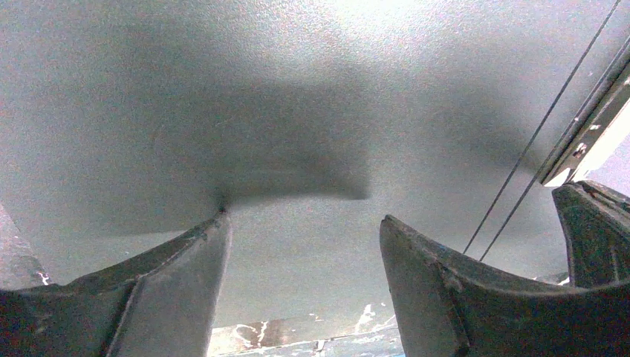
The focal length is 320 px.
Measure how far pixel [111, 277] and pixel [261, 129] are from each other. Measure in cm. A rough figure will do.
7 cm.

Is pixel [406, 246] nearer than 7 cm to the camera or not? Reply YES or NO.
NO.

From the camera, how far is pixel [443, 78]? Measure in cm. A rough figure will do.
13 cm.

